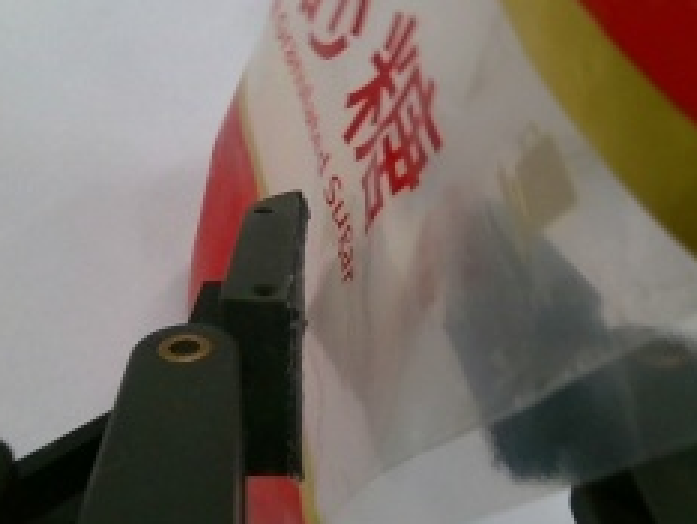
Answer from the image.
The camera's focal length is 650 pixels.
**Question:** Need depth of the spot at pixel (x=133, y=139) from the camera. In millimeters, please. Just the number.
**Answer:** 199

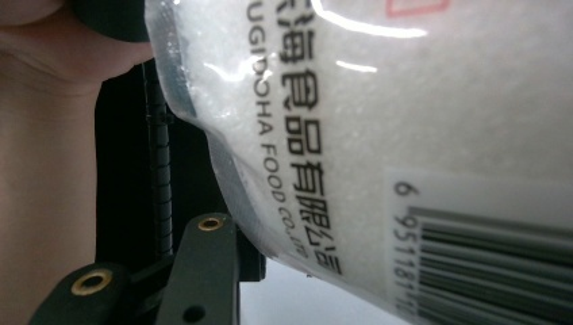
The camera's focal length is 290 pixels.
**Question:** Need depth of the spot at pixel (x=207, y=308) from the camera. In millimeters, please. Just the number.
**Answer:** 59

